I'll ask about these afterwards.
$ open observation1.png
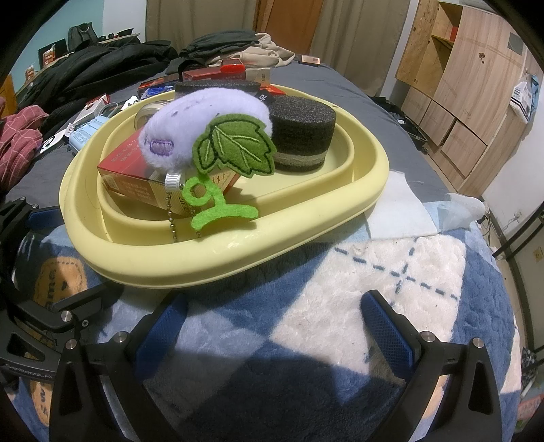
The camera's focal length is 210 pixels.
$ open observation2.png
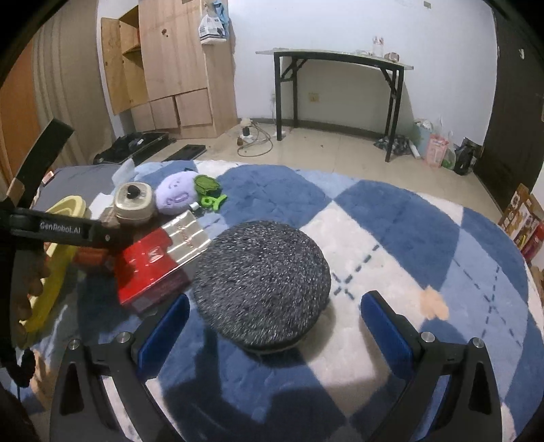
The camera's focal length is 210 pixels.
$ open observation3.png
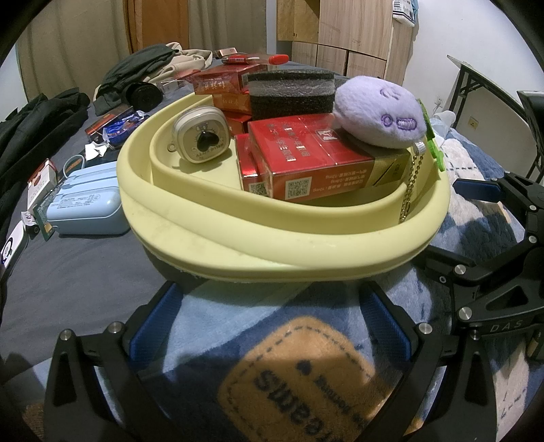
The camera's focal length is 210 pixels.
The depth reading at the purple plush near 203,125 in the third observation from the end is 7.1 centimetres.
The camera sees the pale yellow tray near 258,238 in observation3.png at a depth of 6.3 centimetres.
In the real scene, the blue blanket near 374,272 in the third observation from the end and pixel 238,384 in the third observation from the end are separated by 9.9 centimetres, point to point.
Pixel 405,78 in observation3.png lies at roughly 121.5 centimetres from the camera.
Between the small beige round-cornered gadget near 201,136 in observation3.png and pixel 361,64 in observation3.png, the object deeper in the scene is pixel 361,64 in observation3.png.
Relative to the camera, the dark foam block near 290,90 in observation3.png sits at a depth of 10.8 centimetres.
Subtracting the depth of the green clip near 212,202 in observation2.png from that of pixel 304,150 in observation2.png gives 126.3 centimetres.
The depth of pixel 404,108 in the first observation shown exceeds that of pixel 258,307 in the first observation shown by 128.0 centimetres.
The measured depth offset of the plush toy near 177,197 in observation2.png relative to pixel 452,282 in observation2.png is 7.4 centimetres.
